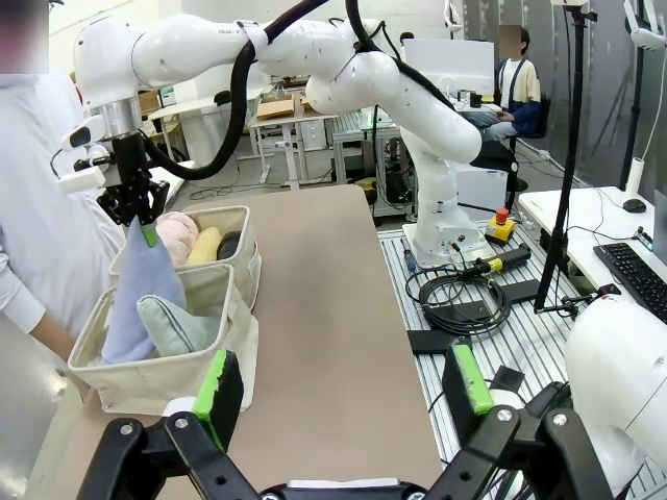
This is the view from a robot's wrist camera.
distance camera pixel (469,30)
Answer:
About 445.5 centimetres
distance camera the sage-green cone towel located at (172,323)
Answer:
About 48.6 centimetres
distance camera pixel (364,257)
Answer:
About 85.3 centimetres
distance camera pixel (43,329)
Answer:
About 61.3 centimetres
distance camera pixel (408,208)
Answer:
About 281.5 centimetres
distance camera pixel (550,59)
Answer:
About 298.2 centimetres
